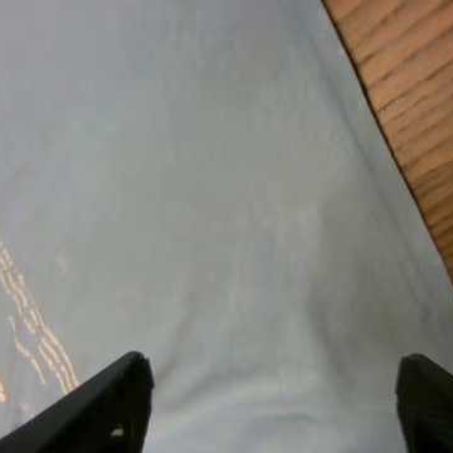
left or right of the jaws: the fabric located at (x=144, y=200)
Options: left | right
left
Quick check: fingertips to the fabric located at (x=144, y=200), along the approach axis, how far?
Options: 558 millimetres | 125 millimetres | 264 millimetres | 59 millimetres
125 millimetres
